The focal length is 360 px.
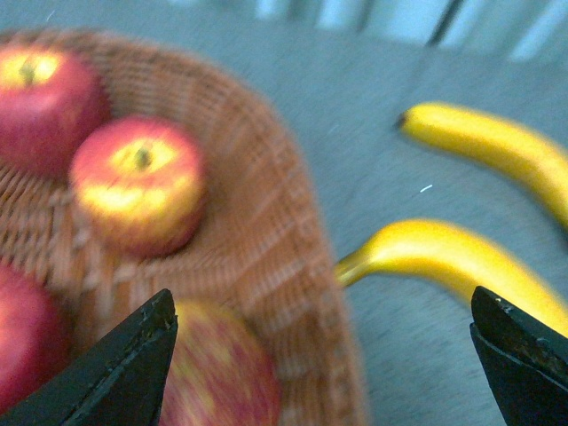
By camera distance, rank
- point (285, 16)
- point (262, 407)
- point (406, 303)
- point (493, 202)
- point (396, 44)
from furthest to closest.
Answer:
point (396, 44) > point (285, 16) > point (493, 202) > point (406, 303) > point (262, 407)

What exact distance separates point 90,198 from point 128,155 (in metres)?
0.029

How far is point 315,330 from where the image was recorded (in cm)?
15.7

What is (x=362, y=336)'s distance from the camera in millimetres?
228

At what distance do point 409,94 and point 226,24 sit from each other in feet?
0.797

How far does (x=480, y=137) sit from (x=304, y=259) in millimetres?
256

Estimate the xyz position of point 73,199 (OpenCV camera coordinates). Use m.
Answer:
(-0.139, -0.012, 0.233)

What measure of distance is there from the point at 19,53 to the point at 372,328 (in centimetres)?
26.6

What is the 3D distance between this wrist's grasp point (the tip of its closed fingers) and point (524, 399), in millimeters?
54

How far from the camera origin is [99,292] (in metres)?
0.198

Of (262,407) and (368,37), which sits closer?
(262,407)

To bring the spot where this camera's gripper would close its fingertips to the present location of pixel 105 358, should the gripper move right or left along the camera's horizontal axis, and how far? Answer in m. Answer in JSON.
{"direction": "left", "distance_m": 0.045}

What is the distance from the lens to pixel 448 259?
236mm

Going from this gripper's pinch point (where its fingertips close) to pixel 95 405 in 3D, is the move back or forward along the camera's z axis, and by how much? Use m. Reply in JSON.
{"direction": "back", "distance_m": 0.038}

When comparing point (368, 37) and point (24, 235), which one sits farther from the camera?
point (368, 37)

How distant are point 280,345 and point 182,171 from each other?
10.1 centimetres

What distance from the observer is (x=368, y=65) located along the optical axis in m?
0.452

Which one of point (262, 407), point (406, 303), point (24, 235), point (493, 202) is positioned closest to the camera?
point (262, 407)

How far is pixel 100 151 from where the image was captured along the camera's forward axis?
0.180 m

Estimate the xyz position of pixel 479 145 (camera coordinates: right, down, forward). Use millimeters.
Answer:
(188, -70, 337)

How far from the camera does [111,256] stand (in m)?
0.213

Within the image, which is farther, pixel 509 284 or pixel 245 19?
pixel 245 19

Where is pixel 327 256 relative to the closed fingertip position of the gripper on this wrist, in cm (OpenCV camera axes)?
(1.2, -0.3, 6.7)

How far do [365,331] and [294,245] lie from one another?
0.089 meters

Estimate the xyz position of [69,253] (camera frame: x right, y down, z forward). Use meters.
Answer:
(-0.128, 0.021, 0.210)

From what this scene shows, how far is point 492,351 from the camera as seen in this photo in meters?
0.089

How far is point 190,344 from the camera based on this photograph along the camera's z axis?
0.135 meters
